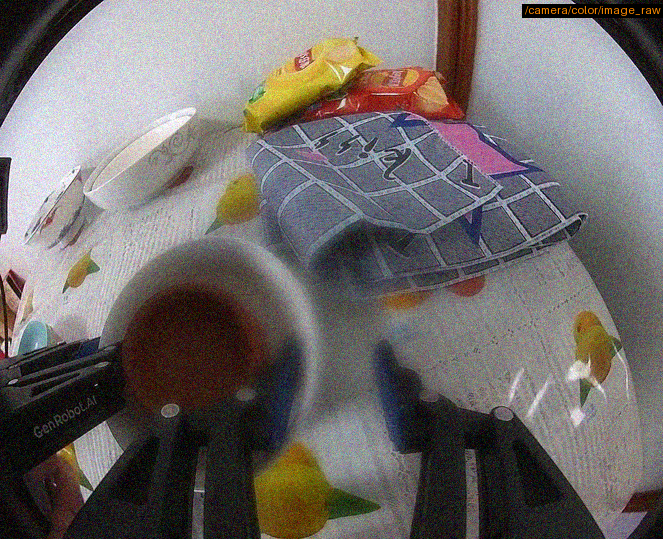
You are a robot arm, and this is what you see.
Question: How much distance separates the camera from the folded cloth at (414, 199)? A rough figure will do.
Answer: About 166mm from the camera.

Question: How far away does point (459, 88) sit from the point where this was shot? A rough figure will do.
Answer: That's 339mm.

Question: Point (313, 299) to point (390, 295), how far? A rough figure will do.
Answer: Around 50mm, point to point.

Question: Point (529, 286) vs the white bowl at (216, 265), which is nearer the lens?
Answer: The white bowl at (216, 265) is nearer the lens.

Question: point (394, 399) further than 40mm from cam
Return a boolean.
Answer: true

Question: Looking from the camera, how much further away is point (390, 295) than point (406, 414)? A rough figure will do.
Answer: Looks like 75mm.

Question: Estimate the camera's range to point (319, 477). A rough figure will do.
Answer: 108mm, roughly.

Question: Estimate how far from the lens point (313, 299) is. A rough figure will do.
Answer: Close to 164mm.

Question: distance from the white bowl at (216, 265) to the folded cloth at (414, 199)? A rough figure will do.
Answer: It comes to 135mm.

